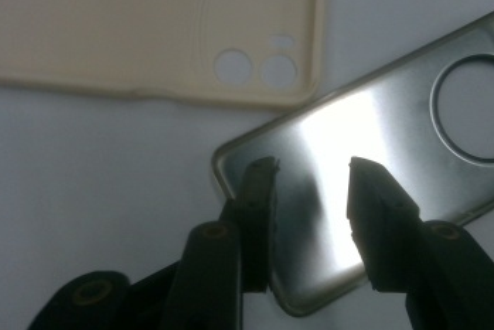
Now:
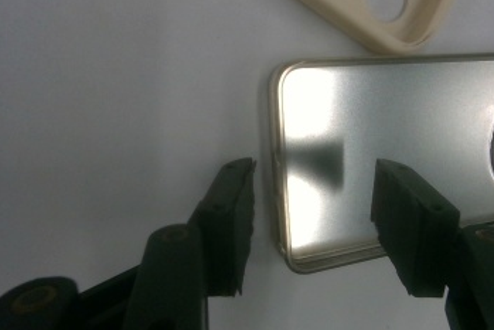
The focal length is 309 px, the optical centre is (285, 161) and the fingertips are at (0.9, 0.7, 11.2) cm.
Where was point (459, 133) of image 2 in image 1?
[404, 136]
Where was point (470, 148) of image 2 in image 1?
[422, 143]
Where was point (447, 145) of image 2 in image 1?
[399, 149]
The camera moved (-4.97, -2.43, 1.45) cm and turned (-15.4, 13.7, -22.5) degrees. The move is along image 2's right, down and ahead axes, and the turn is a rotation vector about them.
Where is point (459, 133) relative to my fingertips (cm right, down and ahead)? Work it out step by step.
In image 1: (404, 136)
Lens distortion: small
Without the rotation = (404, 136) rotated by (15.4, -13.7, 22.5) degrees = (346, 88)
Disparity in x = 346 − 459 = -113 px
Pixels from centre = 346 − 285 = 61 px
Depth = (focal length × move right − pixels from centre × move ahead) ÷ disparity = (309 × (-4.97) − 61 × 1.45) ÷ (-113) = (-1535.73 − 88.45) ÷ (-113) = -1624.18 ÷ (-113) = 14.4 cm
Right of the camera = (x − centre x) × depth ÷ focal length = (459 − 285) × 14.4 ÷ 309 = 8.1 cm
Down from the camera = (y − centre y) × depth ÷ focal length = (133 − 161) × 14.4 ÷ 309 = -1.3 cm
From the fingertips = (right, down, depth) − fingertips = (8.1, -1.3, 14.4) − (0.9, 0.7, 11.2) = (7.2, -2.0, 3.2) cm
Between the fingers? no
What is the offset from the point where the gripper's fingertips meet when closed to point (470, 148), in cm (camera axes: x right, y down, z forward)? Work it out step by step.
In image 1: (422, 143)
Lens distortion: small
Without the rotation = (422, 143) rotated by (15.4, -13.7, 22.5) degrees = (357, 102)
Disparity in x = 357 − 470 = -113 px
Pixels from centre = 357 − 285 = 72 px
Depth = (focal length × move right − pixels from centre × move ahead) ÷ disparity = (309 × (-4.97) − 72 × 1.45) ÷ (-113) = (-1535.73 − 104.4) ÷ (-113) = -1640.13 ÷ (-113) = 14.5 cm
Right of the camera = (x − centre x) × depth ÷ focal length = (470 − 285) × 14.5 ÷ 309 = 8.7 cm
Down from the camera = (y − centre y) × depth ÷ focal length = (148 − 161) × 14.5 ÷ 309 = -0.6 cm
From the fingertips = (right, down, depth) − fingertips = (8.7, -0.6, 14.5) − (0.9, 0.7, 11.2) = (7.8, -1.3, 3.3) cm
Between the fingers? no
